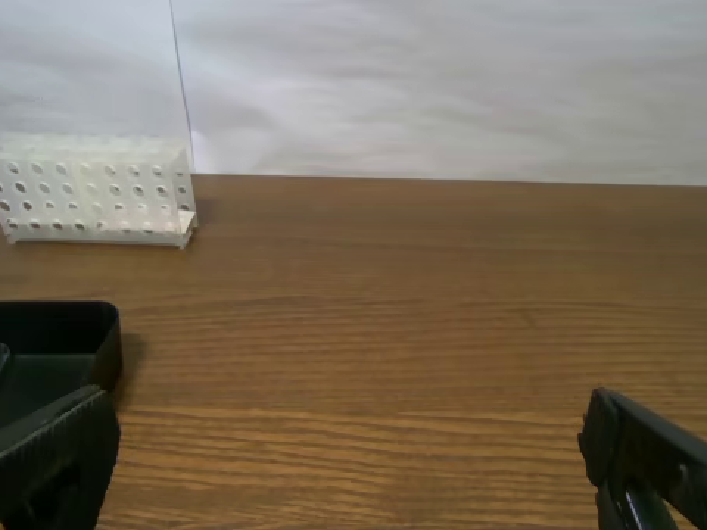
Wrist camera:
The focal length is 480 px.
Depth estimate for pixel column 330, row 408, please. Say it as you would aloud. Thirty-one centimetres
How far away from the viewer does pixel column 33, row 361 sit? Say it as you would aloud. Thirty-four centimetres
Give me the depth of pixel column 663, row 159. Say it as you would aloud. Sixty-one centimetres
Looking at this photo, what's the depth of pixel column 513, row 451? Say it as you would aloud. Twenty-nine centimetres
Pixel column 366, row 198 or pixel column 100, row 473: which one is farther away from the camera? Pixel column 366, row 198
